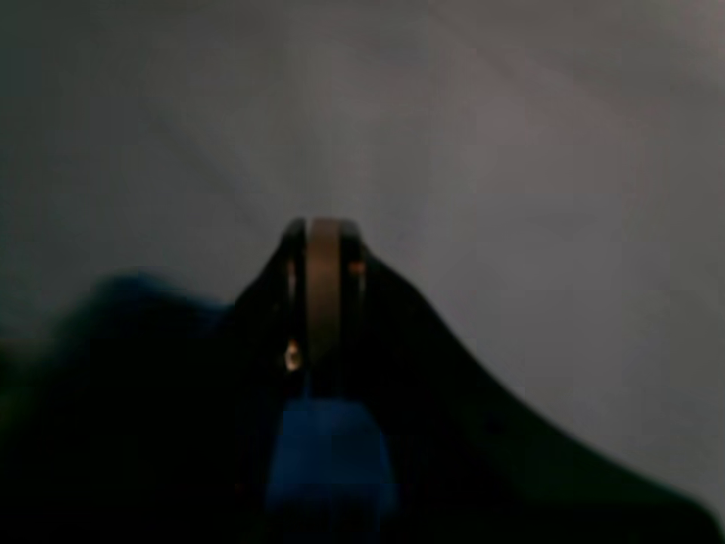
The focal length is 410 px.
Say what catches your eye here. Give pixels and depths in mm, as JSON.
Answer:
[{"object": "table cloth", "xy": [528, 150], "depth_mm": 213}]

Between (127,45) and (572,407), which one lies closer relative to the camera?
(572,407)

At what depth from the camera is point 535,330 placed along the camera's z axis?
0.192 m

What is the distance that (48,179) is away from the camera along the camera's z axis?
0.770 ft

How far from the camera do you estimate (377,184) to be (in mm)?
216

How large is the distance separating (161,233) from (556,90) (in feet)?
0.728

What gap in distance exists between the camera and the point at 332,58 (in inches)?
9.29

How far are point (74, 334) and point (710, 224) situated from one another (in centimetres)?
31.4

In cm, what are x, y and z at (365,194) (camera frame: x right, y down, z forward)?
(0.1, -4.0, 21.5)

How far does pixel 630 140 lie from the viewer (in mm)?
210

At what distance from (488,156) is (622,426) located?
13.5 centimetres

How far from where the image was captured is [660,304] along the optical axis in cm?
18.9

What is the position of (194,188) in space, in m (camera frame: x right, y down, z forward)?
(-0.094, -0.047, 0.226)

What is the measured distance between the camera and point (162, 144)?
23.4 centimetres

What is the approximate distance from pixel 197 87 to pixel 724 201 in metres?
0.277

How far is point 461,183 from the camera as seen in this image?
0.212 m
